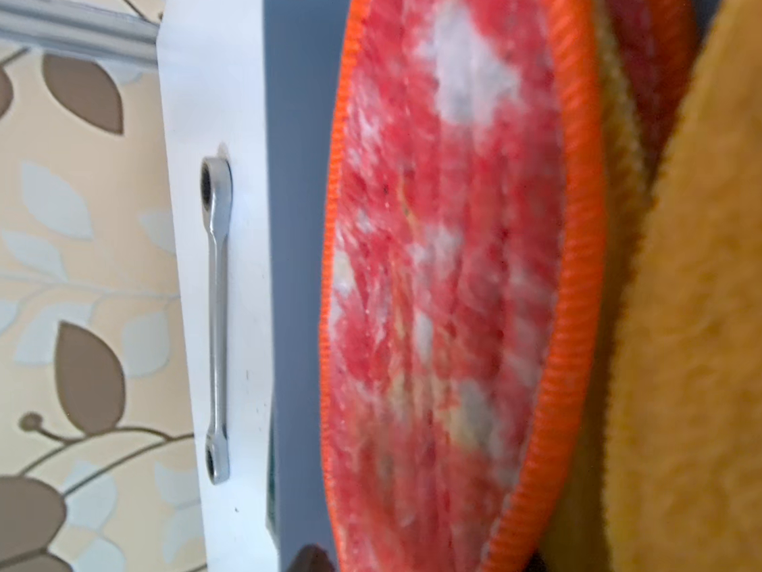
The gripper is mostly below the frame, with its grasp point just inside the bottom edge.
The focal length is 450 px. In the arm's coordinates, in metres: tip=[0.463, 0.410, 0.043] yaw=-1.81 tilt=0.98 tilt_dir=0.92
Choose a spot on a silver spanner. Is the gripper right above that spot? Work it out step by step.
Silver spanner: pixel (215, 172)
Spot straight below the gripper: (406, 571)
Gap right in the image ≈ -0.216 m
Gap up in the image ≈ 0.105 m
Image right, in the arm's axes = (cos(yaw), sin(yaw)) = (cos(-1.81), sin(-1.81)) = (-0.237, -0.972)
Image up, in the arm's axes = (-sin(yaw), cos(yaw)) = (0.972, -0.237)
Move = gap right × image right + gap up × image up = -0.216 × (-0.237, -0.972) + 0.105 × (0.972, -0.237) = (0.153, 0.185) m
New position = tip + move = (0.463, 0.410) + (0.153, 0.185) = (0.616, 0.595) m
Length of the move = √(0.153² + 0.185²) = 0.240 m
Lined up (within 0.02 m)? 0.240 ≥ 0.02, so no
